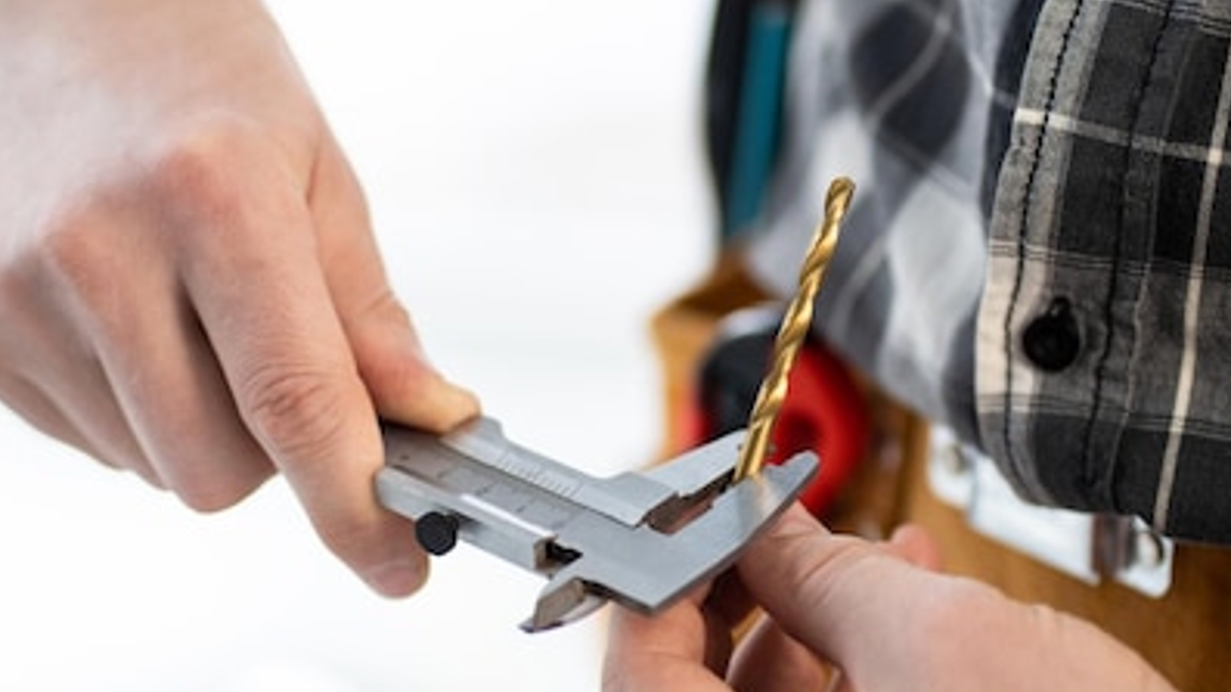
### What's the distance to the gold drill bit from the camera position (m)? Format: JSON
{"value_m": 0.718}

